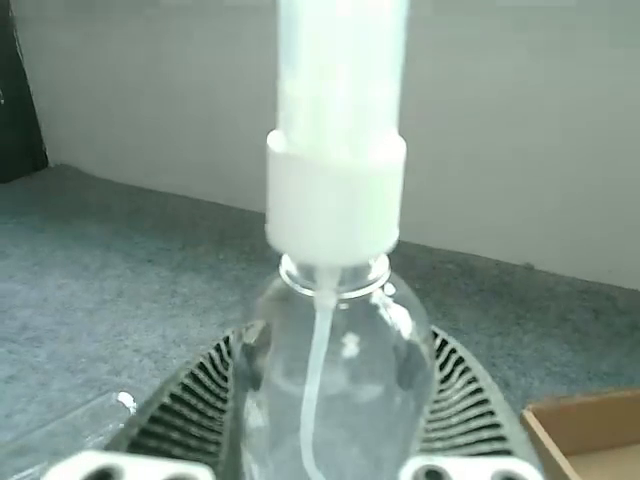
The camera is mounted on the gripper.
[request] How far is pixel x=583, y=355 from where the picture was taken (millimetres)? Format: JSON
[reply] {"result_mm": 333}
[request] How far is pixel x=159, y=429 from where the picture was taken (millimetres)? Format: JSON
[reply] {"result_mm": 79}
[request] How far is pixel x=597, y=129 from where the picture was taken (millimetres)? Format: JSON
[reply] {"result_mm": 377}
